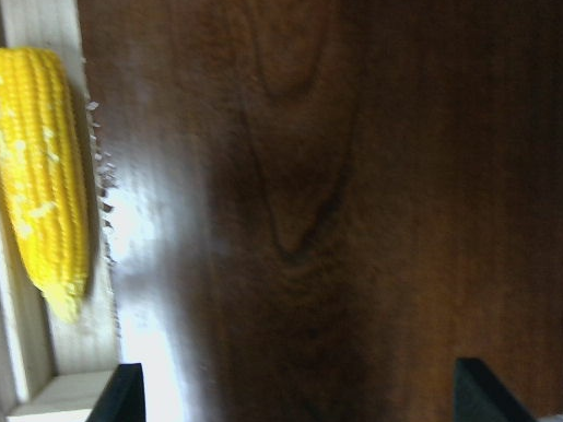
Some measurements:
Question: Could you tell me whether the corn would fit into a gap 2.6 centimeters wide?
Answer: no

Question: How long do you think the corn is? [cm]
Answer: 17.6 centimeters

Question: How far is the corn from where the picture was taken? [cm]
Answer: 30.2 centimeters

